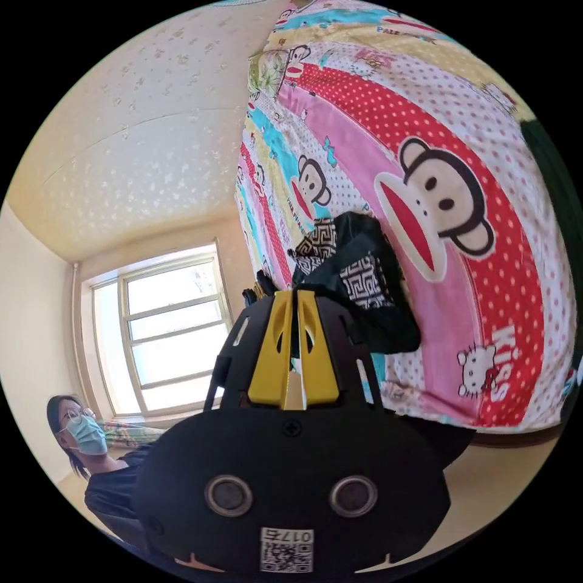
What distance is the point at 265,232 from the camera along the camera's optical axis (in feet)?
2.877

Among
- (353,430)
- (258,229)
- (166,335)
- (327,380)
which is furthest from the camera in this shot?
(166,335)

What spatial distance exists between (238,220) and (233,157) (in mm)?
809

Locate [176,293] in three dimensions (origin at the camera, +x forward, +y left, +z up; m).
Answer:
(1.707, 1.300, 0.039)

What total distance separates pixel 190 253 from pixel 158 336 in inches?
39.29

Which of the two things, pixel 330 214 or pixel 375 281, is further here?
pixel 330 214

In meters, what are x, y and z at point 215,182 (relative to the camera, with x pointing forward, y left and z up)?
(1.226, 0.651, 1.003)

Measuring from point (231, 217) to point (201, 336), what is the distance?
1380 mm

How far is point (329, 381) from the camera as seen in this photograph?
0.063m

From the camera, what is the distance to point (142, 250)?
4.748 feet

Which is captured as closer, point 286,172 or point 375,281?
point 375,281

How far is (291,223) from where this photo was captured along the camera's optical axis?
0.581 metres

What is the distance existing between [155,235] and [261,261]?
1.499 meters

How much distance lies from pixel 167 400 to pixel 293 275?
6.545ft

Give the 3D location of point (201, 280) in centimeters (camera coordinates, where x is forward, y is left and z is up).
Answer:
(182.9, 103.0, 18.8)

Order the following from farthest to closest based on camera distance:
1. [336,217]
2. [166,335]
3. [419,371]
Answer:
[166,335], [336,217], [419,371]

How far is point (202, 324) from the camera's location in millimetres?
1686

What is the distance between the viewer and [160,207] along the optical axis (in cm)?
119.9

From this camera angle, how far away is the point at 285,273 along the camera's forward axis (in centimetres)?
74.3

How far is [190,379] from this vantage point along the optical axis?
1.528 metres

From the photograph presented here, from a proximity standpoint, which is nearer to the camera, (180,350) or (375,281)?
(375,281)

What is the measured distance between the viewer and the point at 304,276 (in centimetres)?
56.2

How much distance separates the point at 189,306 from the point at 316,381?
6.476 feet
